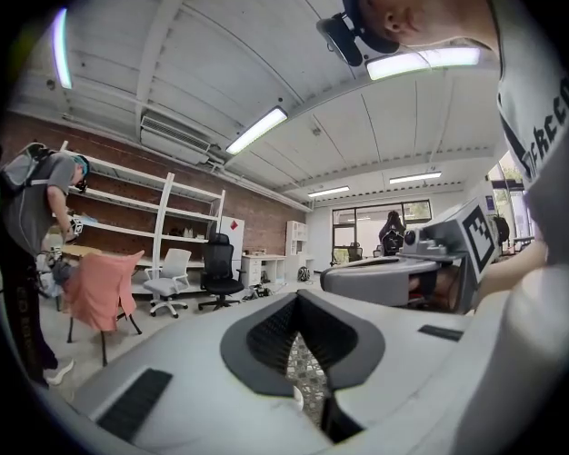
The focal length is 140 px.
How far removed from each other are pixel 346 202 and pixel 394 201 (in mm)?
1658

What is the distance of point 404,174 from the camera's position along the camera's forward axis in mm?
2579

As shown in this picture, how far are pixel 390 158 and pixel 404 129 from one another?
0.832 metres

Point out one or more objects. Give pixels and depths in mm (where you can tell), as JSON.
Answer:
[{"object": "pink cloth", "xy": [99, 290]}, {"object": "black office chair", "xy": [219, 272], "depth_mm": 1894}]

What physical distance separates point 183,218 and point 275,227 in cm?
262.8

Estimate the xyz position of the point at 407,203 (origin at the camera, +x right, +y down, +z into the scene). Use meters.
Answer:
(3.978, -0.751, 3.440)

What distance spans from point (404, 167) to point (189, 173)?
14.248 feet

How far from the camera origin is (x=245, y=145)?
180.0cm

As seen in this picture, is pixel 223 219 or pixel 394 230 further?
pixel 223 219

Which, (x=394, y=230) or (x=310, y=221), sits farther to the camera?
(x=310, y=221)

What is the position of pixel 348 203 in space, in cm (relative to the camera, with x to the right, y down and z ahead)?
(232.0, -85.6, 461.4)

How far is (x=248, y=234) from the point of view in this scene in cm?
349.2

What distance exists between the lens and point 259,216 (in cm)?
380.7

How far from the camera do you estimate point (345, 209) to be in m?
4.758

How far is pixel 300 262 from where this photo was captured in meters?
3.977

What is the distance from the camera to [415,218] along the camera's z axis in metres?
3.226

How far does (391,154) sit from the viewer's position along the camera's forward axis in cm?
201.8
